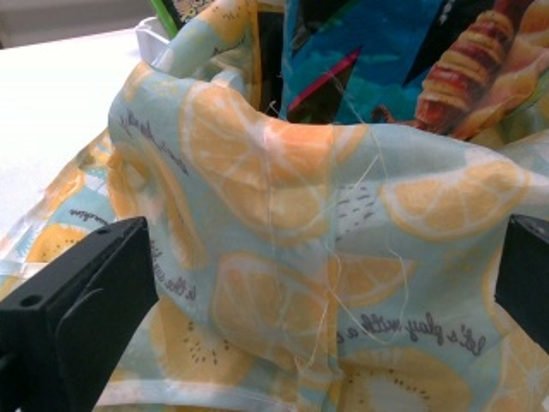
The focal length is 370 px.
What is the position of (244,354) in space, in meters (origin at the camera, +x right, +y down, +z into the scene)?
(-0.010, 0.052, 0.131)

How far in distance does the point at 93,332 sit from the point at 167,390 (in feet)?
0.246

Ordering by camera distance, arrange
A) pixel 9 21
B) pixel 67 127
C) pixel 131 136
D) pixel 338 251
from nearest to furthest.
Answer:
pixel 338 251 → pixel 131 136 → pixel 67 127 → pixel 9 21

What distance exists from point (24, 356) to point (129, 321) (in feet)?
0.080

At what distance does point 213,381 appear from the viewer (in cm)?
13.0

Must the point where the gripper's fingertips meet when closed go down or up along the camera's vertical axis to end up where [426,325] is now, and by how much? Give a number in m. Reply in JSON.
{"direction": "down", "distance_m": 0.023}

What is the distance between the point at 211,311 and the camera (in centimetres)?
11.2

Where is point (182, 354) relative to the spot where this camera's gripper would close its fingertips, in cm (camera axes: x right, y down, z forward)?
(-4.7, 4.7, 2.5)

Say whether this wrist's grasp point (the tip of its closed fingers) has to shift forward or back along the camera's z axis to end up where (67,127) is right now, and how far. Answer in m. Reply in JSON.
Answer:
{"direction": "forward", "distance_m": 0.193}

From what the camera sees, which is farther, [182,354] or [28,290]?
[182,354]

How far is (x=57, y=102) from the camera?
13.21 inches

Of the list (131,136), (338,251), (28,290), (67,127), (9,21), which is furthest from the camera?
(9,21)

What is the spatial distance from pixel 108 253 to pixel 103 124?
272mm

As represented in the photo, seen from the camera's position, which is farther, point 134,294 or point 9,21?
point 9,21

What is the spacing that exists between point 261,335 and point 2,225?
0.660ft

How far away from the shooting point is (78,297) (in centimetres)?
6.6

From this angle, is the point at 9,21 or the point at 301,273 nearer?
the point at 301,273

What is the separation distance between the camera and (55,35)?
1373 mm

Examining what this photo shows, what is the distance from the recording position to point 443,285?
0.089m

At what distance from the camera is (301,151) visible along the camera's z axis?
8.2cm

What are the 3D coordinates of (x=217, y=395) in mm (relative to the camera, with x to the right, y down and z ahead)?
(-19, 64, 127)

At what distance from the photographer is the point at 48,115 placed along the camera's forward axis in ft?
1.042

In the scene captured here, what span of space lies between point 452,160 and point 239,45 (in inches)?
6.04

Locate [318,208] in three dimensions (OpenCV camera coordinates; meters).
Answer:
(0.010, 0.001, 0.082)

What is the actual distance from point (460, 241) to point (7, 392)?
0.088 metres

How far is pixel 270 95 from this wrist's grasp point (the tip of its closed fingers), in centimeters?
12.4

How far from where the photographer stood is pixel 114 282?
7.6cm
